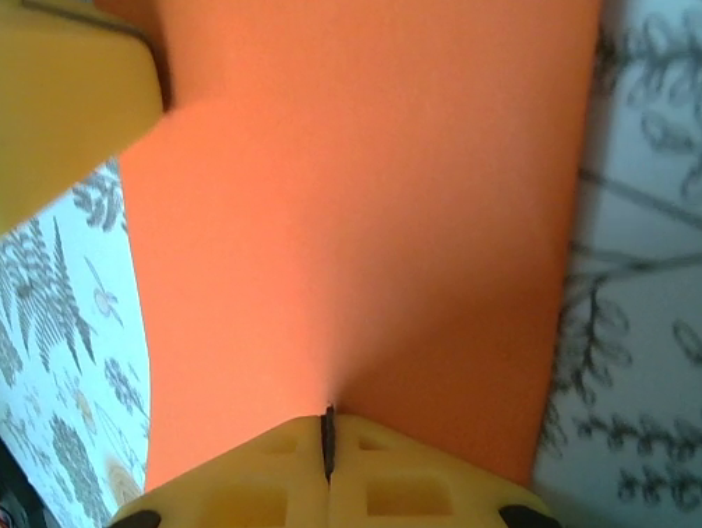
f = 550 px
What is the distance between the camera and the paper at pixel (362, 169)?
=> The paper at pixel (362, 169) has a depth from the camera of 7.2 centimetres.
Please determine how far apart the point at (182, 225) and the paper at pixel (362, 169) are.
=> A string stretched from the point at (182, 225) to the paper at pixel (362, 169) would measure 5.1 centimetres.
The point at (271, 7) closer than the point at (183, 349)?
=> Yes
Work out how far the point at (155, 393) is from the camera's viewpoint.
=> The point at (155, 393) lies at roughly 14.4 centimetres from the camera.
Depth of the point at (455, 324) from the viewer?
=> The point at (455, 324) lies at roughly 6.9 centimetres from the camera.
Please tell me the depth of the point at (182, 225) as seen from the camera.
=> The distance between the camera and the point at (182, 225) comes out to 10.8 centimetres.
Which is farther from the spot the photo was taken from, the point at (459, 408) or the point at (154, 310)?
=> Looking at the point at (459, 408) and the point at (154, 310), the one further back is the point at (154, 310).
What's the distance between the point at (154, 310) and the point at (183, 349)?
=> The straight-line distance between the point at (154, 310) and the point at (183, 349) is 1.3 centimetres.
